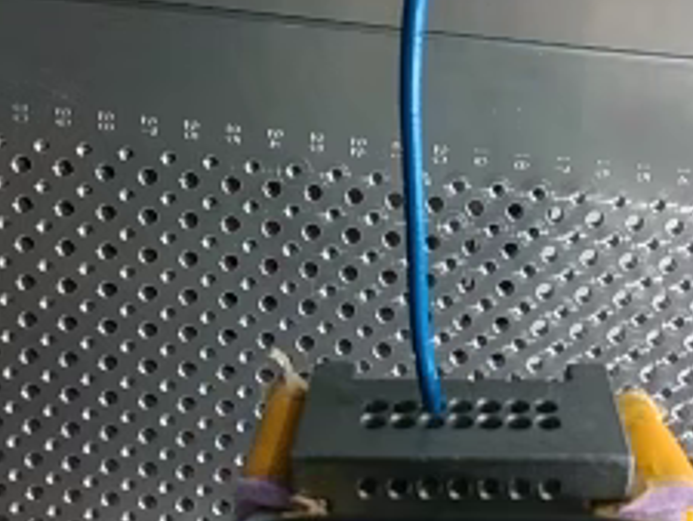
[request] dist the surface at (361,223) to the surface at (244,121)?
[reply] Close to 7.4 cm.
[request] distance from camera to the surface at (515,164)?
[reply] Roughly 44.6 cm.
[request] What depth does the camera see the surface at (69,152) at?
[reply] I'd say 46.6 cm.
